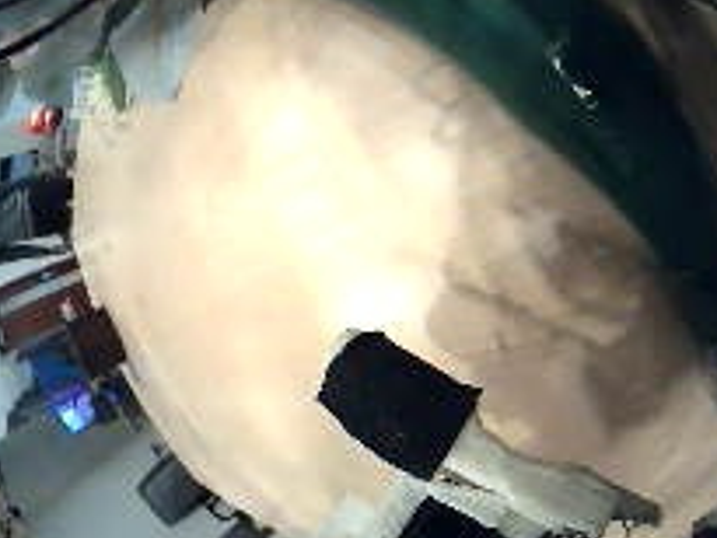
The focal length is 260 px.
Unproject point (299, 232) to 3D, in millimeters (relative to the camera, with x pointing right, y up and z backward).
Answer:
(-22, 14, -95)

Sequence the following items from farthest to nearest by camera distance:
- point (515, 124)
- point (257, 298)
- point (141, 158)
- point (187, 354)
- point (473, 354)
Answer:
point (187, 354) > point (141, 158) > point (257, 298) > point (473, 354) > point (515, 124)

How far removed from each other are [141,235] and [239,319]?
131 mm

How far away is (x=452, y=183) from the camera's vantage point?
0.066 m

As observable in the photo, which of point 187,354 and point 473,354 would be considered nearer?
point 473,354

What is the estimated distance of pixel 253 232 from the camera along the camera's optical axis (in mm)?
107

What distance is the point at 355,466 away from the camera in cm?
12.3

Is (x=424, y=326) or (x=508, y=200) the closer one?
(x=508, y=200)

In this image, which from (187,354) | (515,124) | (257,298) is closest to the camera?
(515,124)

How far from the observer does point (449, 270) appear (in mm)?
73

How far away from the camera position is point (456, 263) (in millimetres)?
72

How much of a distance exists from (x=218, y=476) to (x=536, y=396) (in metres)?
0.494

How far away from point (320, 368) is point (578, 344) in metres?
0.098

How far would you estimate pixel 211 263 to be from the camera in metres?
0.129

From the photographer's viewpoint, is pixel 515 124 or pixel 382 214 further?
pixel 382 214

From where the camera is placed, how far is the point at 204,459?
324 millimetres

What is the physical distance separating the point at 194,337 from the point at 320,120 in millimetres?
169

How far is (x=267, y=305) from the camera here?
11.5cm

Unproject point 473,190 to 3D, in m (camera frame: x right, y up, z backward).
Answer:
(0.030, 0.021, -0.064)

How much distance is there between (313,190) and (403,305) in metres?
0.049

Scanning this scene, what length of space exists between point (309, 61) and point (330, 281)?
0.077 meters

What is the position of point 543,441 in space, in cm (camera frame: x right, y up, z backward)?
(6.7, -6.1, -7.0)

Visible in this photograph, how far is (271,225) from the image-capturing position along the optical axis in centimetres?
10.1
